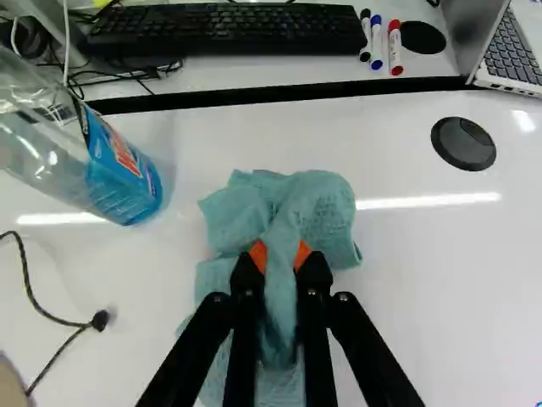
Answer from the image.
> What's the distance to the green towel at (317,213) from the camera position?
6.2 inches
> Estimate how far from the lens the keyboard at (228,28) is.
12.1 inches
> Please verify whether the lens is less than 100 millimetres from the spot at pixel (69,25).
No
